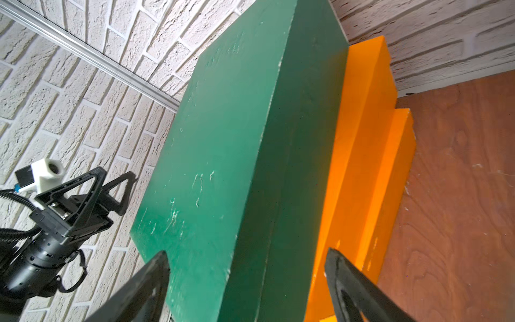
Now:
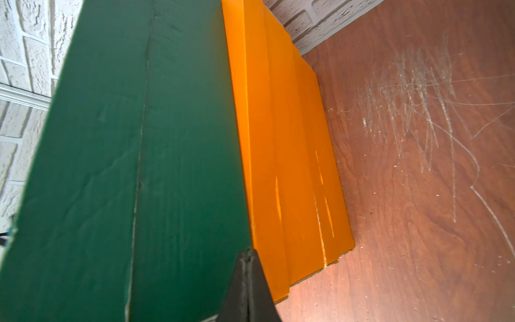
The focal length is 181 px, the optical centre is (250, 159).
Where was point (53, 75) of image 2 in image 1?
[146, 52]
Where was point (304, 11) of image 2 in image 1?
[461, 41]
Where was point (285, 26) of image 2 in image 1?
[424, 53]
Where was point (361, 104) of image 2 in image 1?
out of view
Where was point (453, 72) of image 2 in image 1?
out of view
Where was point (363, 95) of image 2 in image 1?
out of view
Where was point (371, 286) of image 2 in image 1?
out of view
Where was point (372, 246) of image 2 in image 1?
out of view
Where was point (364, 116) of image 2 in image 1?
out of view
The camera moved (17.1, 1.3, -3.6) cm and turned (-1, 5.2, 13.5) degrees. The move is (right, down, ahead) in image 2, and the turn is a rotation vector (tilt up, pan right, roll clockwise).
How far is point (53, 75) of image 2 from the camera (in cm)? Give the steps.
Same point in image 1: (146, 52)
Lens distortion: small, but non-square pixels can throw off triangulation
Estimated depth ≈ 54.3 cm
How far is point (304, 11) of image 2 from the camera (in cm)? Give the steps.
Same point in image 1: (461, 41)
Lens distortion: small, but non-square pixels can throw off triangulation
Estimated depth ≈ 37.4 cm
